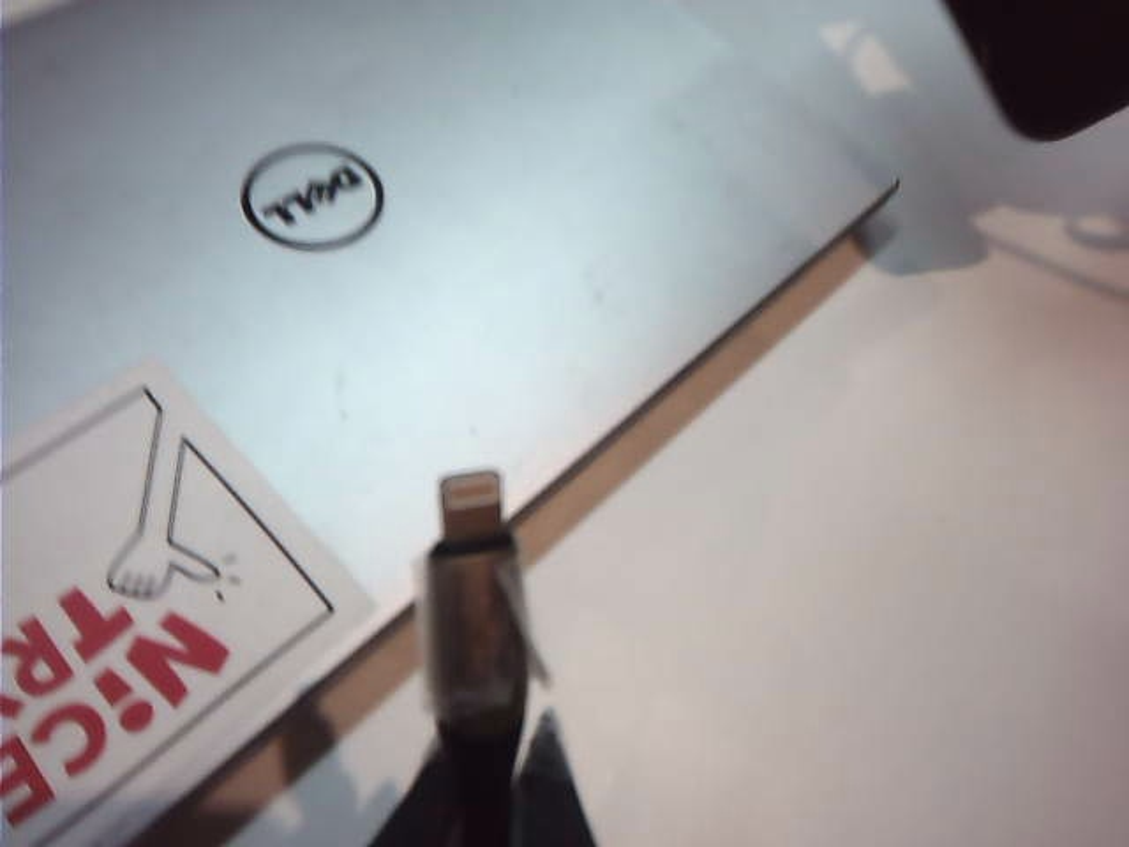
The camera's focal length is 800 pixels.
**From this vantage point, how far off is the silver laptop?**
23.3 cm

